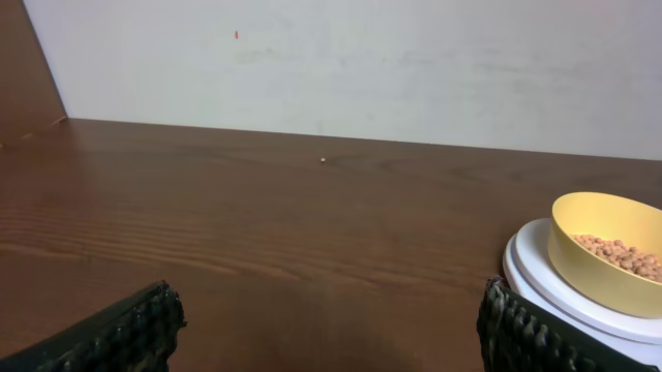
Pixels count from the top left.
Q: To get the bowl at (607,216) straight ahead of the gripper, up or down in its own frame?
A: Down.
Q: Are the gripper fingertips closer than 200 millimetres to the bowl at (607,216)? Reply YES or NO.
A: NO.
